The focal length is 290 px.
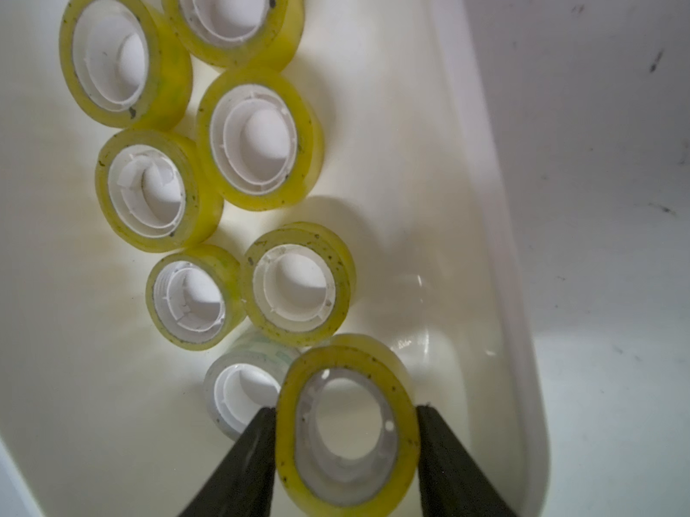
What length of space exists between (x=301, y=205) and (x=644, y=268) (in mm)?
143

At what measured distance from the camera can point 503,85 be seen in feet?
0.366

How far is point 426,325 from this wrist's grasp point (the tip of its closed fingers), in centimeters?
5.8

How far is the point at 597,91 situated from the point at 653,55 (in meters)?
0.019

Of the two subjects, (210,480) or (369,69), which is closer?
(210,480)

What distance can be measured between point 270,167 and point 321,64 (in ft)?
0.141

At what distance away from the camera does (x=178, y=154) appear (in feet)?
0.380

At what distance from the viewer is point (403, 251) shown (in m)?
0.128

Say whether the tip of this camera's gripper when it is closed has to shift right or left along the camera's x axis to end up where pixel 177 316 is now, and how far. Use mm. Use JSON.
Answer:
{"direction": "left", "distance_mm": 79}

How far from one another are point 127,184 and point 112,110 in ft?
0.090

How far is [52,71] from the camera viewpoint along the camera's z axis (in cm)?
13.0

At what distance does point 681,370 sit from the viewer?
4.88 inches

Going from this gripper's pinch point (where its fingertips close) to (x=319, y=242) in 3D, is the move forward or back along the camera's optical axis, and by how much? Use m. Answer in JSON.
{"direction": "forward", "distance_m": 0.020}

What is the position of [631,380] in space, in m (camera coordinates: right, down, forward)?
(0.124, 0.049, 0.127)

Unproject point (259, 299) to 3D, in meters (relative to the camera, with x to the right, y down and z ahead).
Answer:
(-0.037, 0.017, 0.126)

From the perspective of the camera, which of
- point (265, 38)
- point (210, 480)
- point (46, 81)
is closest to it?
point (210, 480)

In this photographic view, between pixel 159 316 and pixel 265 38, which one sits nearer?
pixel 265 38

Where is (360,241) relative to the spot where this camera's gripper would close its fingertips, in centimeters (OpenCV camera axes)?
(0.7, -5.7, 3.4)

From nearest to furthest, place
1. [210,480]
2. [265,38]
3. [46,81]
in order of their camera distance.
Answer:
[210,480] → [265,38] → [46,81]

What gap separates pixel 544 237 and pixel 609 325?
45 millimetres

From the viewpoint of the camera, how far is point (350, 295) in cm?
12.6

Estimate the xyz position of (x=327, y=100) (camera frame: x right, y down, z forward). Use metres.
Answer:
(-0.007, -0.060, 0.118)

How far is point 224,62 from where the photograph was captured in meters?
0.109

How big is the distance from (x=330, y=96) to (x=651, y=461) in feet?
0.682

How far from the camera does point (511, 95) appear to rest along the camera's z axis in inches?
4.40

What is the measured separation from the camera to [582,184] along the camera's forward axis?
11.5 cm

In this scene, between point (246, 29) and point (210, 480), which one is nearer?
point (210, 480)
